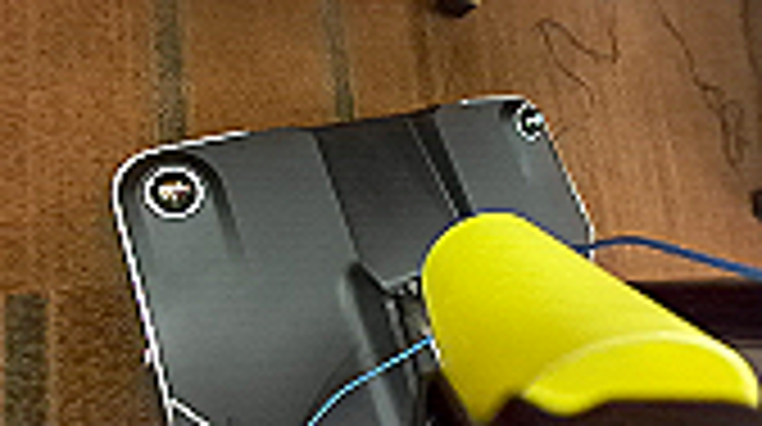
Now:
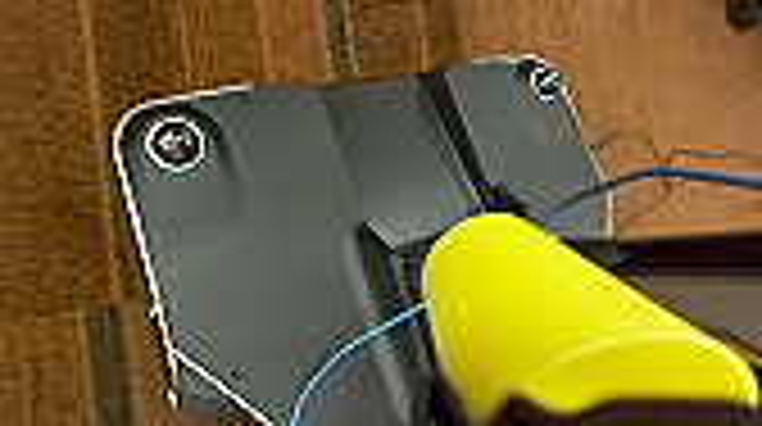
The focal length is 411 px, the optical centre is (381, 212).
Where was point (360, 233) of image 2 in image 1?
[354, 274]
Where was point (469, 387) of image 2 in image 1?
on the gripper
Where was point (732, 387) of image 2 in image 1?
on the gripper
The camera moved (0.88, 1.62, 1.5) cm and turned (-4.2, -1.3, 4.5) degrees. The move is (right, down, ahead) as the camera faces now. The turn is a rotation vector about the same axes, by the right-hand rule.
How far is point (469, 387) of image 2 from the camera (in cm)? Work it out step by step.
Match in image 1: it moves with the camera, so can't triangulate
Depth ≈ 12.4 cm
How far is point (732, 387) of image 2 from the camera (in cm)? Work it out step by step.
Match in image 1: it moves with the camera, so can't triangulate
Depth ≈ 10.2 cm
